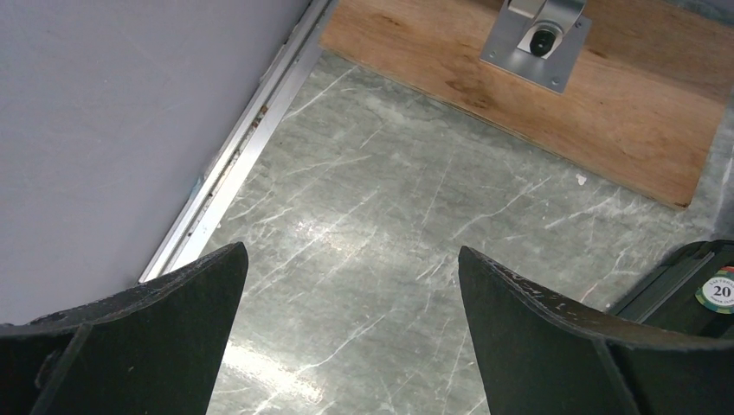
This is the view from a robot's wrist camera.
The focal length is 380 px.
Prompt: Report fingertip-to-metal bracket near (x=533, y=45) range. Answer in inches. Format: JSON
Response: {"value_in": 13.5}

